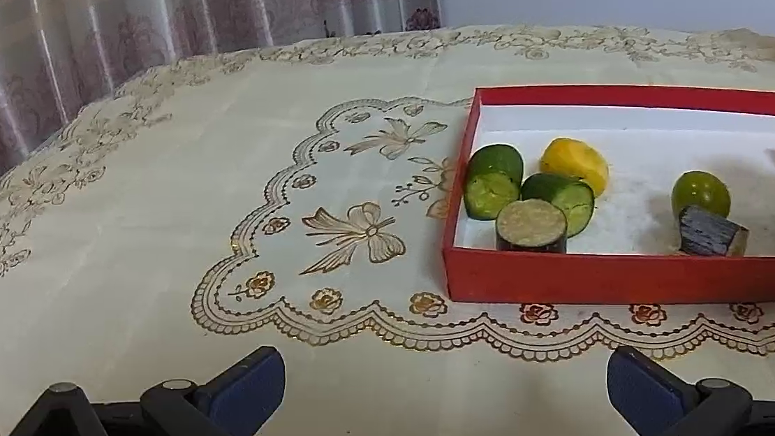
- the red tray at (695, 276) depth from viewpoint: 22 cm.
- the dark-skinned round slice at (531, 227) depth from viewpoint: 24 cm.
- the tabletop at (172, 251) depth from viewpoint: 30 cm.
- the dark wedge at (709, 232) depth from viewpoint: 22 cm.
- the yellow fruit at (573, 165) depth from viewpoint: 30 cm.
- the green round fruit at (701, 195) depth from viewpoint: 25 cm.
